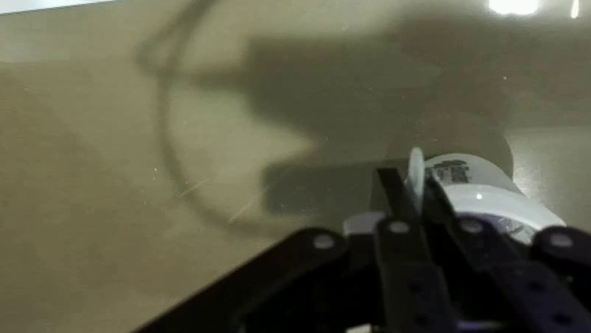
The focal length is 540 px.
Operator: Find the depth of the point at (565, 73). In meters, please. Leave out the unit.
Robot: 0.287
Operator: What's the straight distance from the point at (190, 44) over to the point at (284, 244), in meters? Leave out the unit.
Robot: 0.244
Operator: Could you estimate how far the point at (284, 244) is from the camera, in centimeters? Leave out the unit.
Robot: 12.1
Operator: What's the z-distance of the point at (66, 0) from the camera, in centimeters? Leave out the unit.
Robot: 58.0
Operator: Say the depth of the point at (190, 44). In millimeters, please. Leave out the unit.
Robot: 337
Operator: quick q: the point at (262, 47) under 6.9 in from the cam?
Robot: No.
